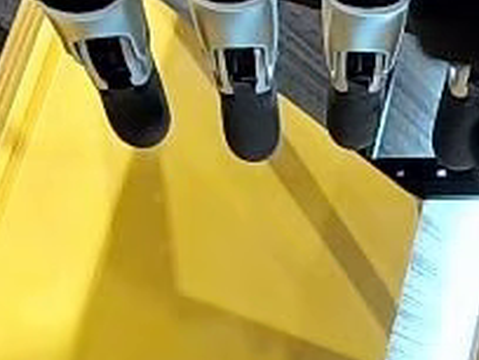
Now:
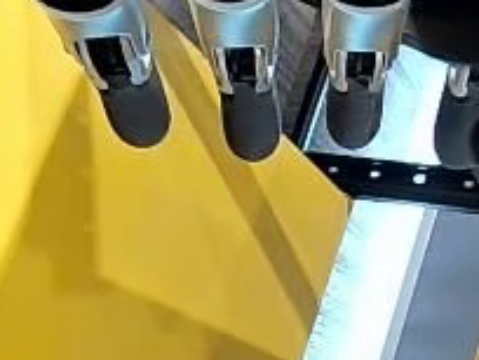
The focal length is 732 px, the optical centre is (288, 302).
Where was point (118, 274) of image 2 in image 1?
[196, 288]
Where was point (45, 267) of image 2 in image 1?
[129, 288]
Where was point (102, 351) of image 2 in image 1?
out of view
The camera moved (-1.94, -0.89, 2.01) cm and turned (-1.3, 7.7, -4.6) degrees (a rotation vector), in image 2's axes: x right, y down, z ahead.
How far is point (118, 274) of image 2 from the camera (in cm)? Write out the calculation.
Same point in image 1: (196, 288)
Lens distortion: small
Without the rotation = (196, 288) rotated by (1.3, -7.7, 4.6) degrees = (96, 259)
Shift in x = 96 - 118 = -22 px
Pixels from centre = 96 - 288 = -192 px
Depth = (focal length * move right - pixels from centre * move ahead) / shift = (732 * (-1.94) - (-192) * 2.01) / (-22) = (-1420.08 - (-385.92)) / (-22) = -1034.16 / (-22) = 47.0 cm
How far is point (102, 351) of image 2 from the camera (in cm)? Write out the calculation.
Same point in image 1: out of view, so can't triangulate
Depth: about 46.6 cm
